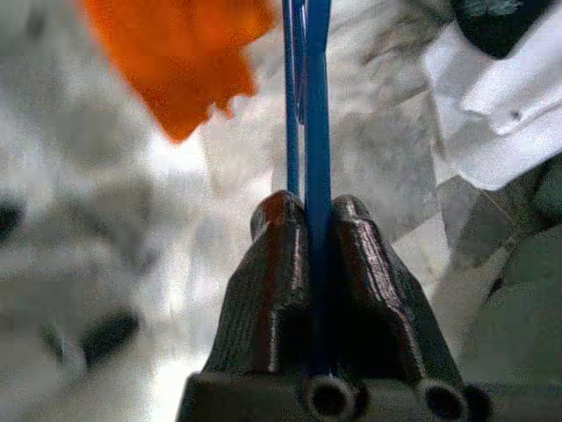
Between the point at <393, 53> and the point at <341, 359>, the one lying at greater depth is the point at <393, 53>.
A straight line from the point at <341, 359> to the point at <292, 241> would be 1.0 inches long.
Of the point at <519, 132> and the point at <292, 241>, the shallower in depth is the point at <292, 241>.
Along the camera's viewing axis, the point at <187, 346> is 27.2 inches out.
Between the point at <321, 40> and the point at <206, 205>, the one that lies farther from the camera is the point at <206, 205>.
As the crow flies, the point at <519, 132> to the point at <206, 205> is 24.3 inches.
